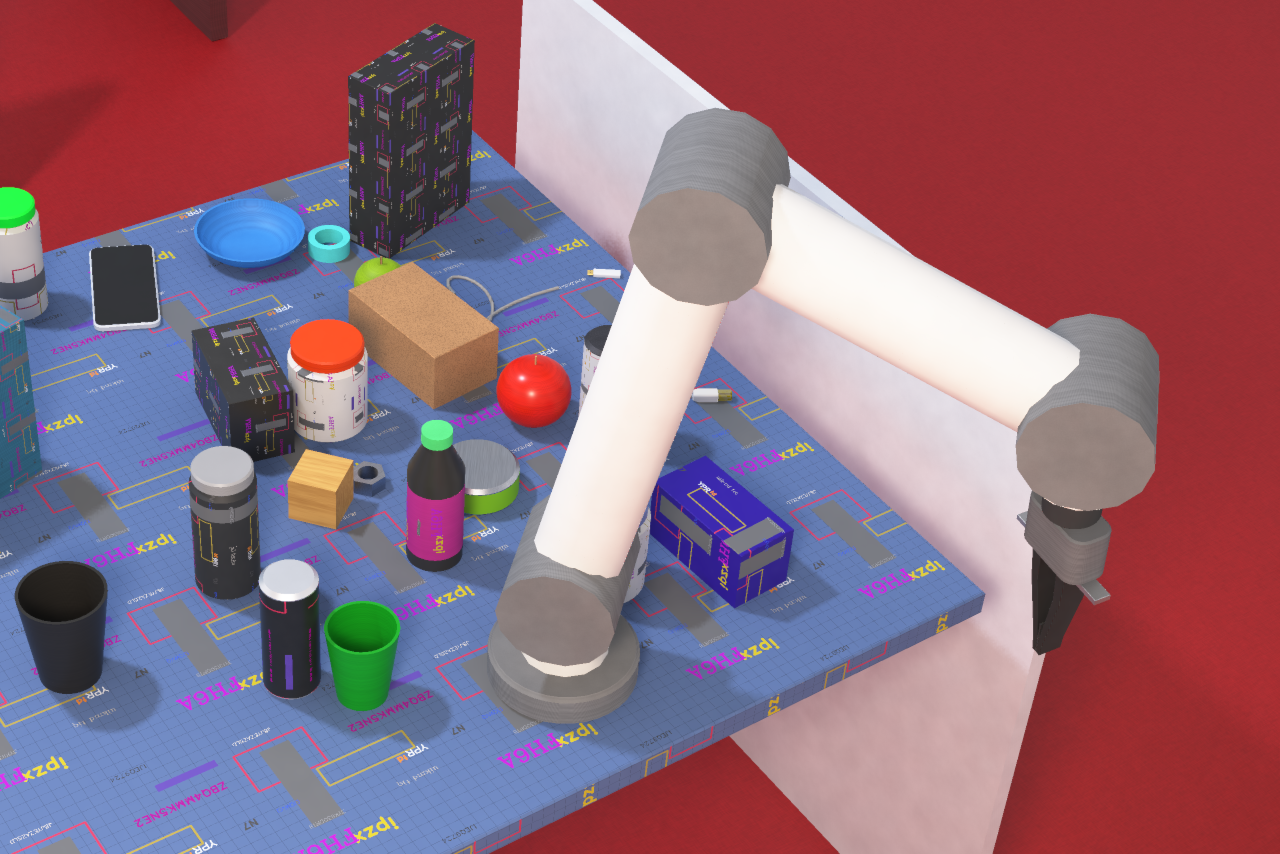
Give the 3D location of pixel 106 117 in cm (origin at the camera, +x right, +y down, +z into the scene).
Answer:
(-92.5, -53.7, 403.8)

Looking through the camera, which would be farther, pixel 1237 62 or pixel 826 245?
pixel 1237 62

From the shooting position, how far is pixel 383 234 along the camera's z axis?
8.684 feet

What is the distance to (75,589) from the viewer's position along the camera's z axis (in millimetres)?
2123

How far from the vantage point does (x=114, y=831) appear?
2005 mm

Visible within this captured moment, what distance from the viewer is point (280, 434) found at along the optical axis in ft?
7.791

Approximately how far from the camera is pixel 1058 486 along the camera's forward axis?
6.042ft

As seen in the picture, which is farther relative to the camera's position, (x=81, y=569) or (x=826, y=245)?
(x=81, y=569)

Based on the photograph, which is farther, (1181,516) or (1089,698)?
(1181,516)

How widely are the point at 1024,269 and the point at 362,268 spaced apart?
163.3 cm

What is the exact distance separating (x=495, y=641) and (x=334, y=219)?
74.2 centimetres

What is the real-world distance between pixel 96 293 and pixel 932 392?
36.23 inches

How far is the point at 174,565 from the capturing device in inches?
88.96

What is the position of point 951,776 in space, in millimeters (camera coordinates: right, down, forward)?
(353, 396, 2636)

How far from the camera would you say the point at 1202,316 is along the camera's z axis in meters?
3.829

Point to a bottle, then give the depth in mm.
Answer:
(435,500), 2219 mm

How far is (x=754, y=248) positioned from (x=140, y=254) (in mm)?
1073

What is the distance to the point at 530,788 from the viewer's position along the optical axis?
2077 mm
